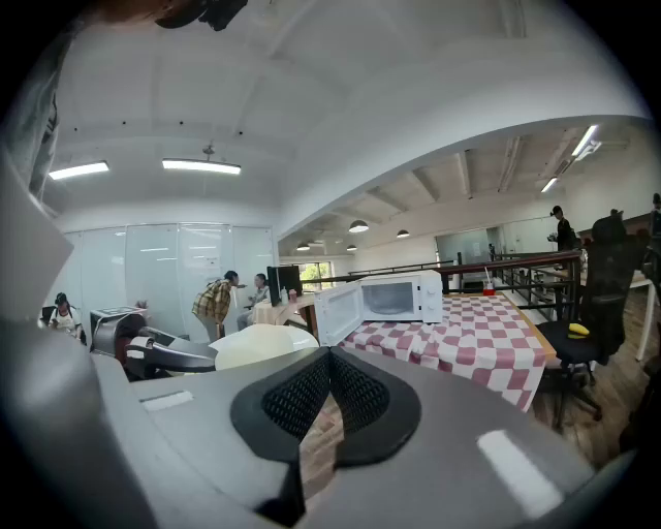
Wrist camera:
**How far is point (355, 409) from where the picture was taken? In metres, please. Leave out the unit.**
0.07

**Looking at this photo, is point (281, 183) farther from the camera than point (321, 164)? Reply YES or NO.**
YES.

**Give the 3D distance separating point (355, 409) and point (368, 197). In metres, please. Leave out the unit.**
5.13

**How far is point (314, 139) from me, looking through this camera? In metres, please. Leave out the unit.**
2.51

